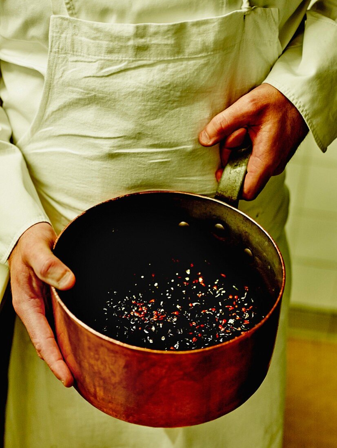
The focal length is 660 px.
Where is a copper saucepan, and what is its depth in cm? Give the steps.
Pixel: (150, 368)
Opposite edges: (159, 424), (168, 192)
Size in pixels = √((168 - 159)² + (424 - 192)²) = 232 px
Real size ≈ 25.1 cm
Depth = focal length · real size / size in pixels = 660 · 25.1 / 232 = 71.4 cm
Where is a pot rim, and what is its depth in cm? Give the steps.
Pixel: (172, 352)
Opposite edges: (52, 286), (283, 286)
Size in pixels = 283 - 52 = 231 px
Real size ≈ 23.0 cm
Depth = focal length · real size / size in pixels = 660 · 23.0 / 231 = 65.7 cm
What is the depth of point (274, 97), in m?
0.837
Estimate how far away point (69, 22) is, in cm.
78.2
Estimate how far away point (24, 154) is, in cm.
90.2
